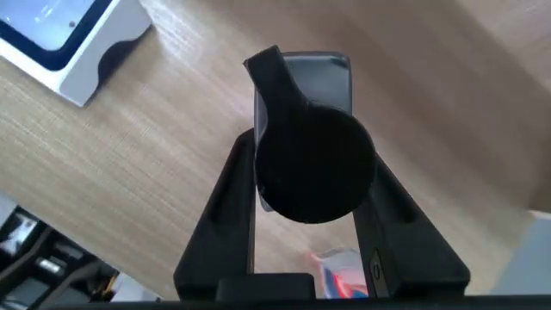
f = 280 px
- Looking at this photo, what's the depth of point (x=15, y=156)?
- roughly 264mm
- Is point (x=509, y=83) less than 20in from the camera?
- yep
